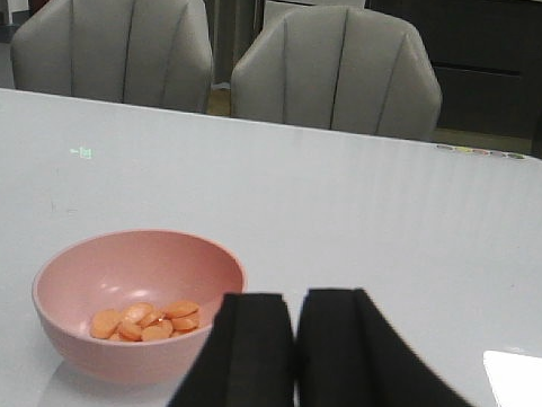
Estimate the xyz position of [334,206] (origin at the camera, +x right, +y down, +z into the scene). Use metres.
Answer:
(0.073, 0.004, 0.642)

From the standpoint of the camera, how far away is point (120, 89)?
140.3cm

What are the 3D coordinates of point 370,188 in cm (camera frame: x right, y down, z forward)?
(12.6, -1.9, 70.2)

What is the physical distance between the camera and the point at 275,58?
1.27m

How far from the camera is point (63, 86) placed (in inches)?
53.65

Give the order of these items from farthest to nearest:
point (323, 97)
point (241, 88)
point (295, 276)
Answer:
point (323, 97) → point (241, 88) → point (295, 276)

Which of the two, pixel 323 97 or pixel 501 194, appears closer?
pixel 501 194

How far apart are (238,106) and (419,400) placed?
1.20 metres

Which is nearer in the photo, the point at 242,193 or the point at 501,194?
the point at 242,193

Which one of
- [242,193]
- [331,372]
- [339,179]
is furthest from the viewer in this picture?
[339,179]

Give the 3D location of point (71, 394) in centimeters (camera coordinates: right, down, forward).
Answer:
(-12.3, 11.7, 35.3)

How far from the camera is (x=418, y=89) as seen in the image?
3.932ft

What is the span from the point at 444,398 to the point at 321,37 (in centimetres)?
129.4

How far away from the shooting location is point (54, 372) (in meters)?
0.37

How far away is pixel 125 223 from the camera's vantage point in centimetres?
55.9

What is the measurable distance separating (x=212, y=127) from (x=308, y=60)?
517mm

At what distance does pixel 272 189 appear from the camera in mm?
672

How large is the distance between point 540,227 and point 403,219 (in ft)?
0.54

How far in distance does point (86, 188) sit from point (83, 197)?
0.02 m

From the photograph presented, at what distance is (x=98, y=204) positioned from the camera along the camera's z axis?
23.28 inches

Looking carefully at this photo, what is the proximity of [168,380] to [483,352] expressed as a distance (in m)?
0.24

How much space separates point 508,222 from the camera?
25.62 inches

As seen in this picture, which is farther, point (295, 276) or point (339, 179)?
point (339, 179)
